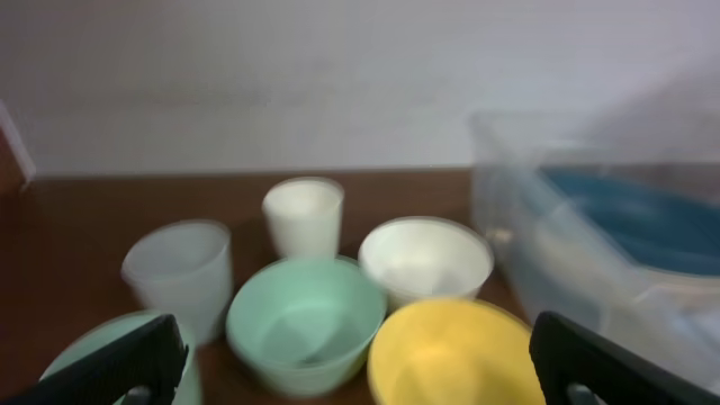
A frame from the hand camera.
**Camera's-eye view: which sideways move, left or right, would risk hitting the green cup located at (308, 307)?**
Left.

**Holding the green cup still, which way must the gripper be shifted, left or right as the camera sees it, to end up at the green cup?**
Left.

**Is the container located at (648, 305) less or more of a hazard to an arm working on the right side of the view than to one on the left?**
More.

